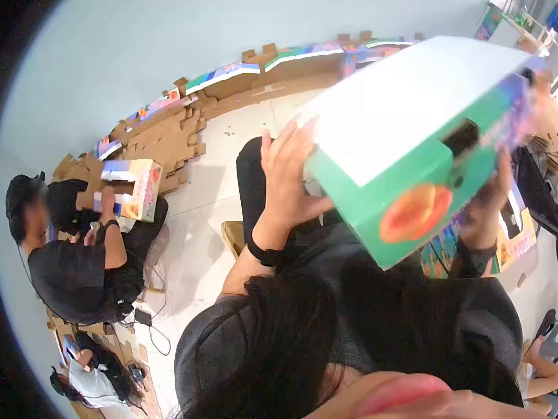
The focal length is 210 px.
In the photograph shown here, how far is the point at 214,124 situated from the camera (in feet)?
4.28

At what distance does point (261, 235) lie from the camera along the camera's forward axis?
0.32 metres

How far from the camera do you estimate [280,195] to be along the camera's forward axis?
10.25 inches

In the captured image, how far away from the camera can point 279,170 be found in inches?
9.28

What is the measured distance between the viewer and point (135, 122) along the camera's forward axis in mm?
1301

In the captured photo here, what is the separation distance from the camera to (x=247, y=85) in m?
1.28

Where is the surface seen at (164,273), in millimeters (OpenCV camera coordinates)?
(-637, 338, 1008)

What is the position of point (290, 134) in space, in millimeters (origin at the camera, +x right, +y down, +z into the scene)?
(11, -81, 224)

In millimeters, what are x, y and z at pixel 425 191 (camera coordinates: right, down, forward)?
(103, -13, 126)

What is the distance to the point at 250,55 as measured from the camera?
42.77 inches

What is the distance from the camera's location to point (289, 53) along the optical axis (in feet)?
3.43

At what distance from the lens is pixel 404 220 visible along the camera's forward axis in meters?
0.14
